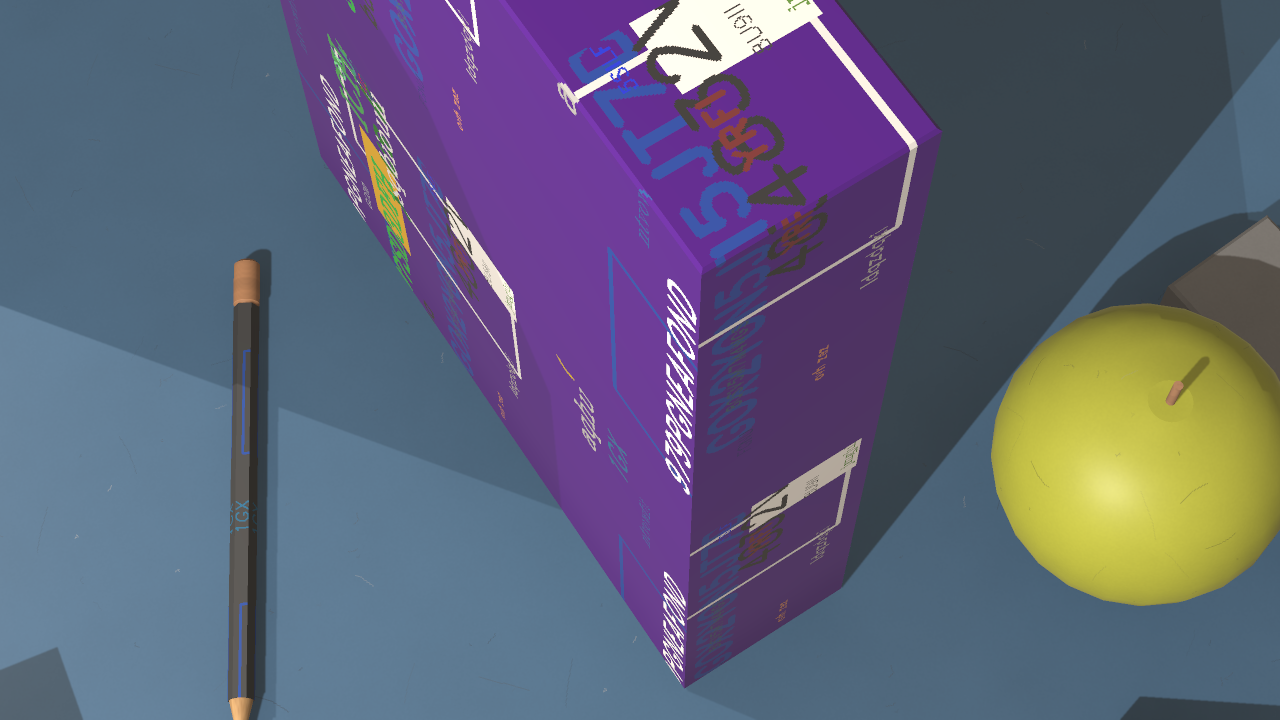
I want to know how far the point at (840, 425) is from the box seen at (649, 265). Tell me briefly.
Looks like 0.109 m.
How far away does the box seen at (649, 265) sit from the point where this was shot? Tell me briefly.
Depth: 0.460 m.
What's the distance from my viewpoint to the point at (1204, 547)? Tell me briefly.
0.628 m from the camera.
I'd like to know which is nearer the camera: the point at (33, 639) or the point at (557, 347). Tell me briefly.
Going with the point at (557, 347).
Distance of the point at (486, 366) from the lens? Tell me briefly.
Depth: 0.677 m.
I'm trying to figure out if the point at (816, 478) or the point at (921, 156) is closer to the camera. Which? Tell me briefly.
The point at (921, 156) is the nearer one.
